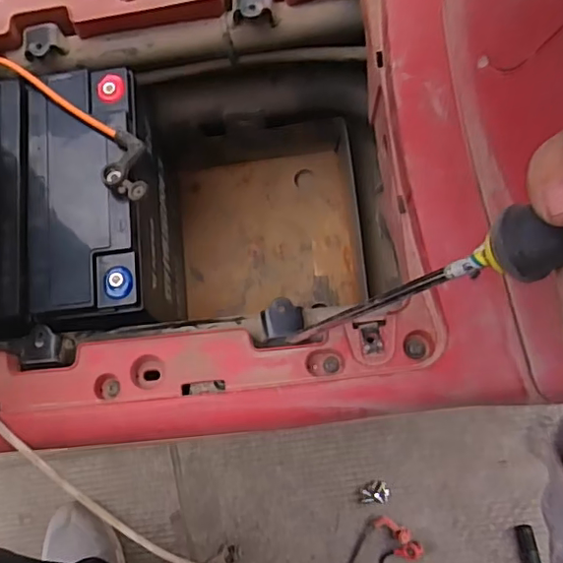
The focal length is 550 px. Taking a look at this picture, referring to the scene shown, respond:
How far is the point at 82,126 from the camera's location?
0.374 metres

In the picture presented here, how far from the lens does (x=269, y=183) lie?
544 mm

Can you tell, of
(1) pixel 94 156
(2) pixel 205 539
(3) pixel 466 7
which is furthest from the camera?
(2) pixel 205 539

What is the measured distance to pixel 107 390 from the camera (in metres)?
0.322

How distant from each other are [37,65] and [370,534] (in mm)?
555

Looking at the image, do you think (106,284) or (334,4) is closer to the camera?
(106,284)

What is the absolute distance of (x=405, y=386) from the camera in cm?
30.0

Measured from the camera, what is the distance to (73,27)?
398 millimetres

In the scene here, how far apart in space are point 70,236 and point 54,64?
137mm

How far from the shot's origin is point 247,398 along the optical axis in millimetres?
303

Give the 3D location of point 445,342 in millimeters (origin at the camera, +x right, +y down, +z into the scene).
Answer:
(88, 34, 310)

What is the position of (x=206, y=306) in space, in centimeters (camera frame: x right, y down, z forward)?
(-7.1, 2.4, 51.1)

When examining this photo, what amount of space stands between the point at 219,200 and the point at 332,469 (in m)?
0.322

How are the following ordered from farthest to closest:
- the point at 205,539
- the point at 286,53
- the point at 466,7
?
the point at 205,539 > the point at 286,53 > the point at 466,7

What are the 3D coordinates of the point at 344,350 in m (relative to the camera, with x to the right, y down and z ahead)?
(0.035, 0.040, 0.317)

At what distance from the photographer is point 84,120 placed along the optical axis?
1.222 ft

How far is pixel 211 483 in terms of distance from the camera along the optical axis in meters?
0.622

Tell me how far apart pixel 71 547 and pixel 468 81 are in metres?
0.590

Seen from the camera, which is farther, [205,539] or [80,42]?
[205,539]

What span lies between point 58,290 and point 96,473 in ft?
1.188

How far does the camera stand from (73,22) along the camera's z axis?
391 mm

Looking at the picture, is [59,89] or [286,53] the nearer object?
[59,89]

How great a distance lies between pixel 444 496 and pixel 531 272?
50.9 centimetres
